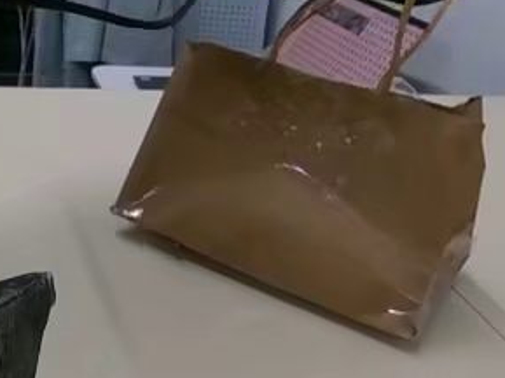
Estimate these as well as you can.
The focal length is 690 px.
With the gripper opened to 68 mm, will the bag fit between the fingers? (yes/no) no
Looking at this picture, how long is the bag? 197 mm
Please tell me the depth of the bag as seen from the camera. 392 mm
